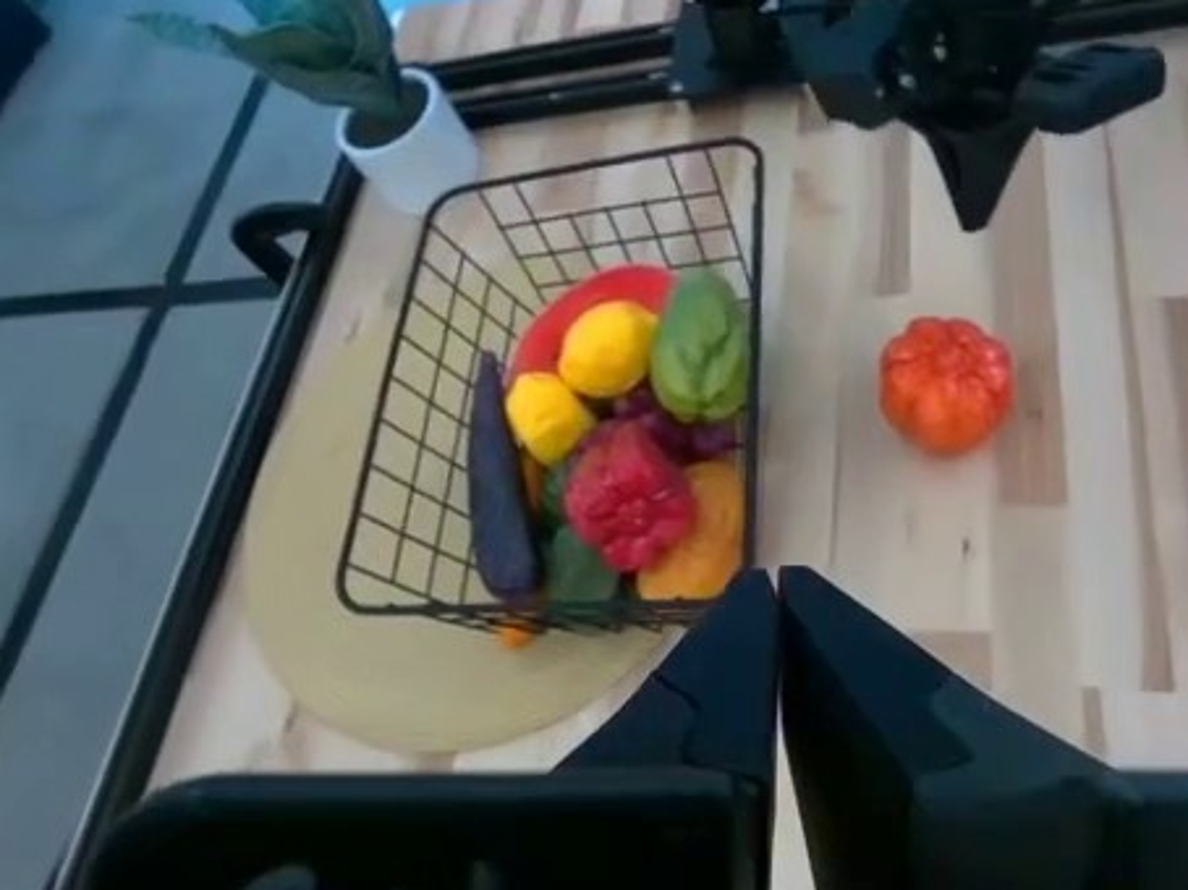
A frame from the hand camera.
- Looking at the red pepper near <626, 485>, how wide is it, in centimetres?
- ~7.2 centimetres
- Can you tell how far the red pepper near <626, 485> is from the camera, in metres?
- ~0.438 metres
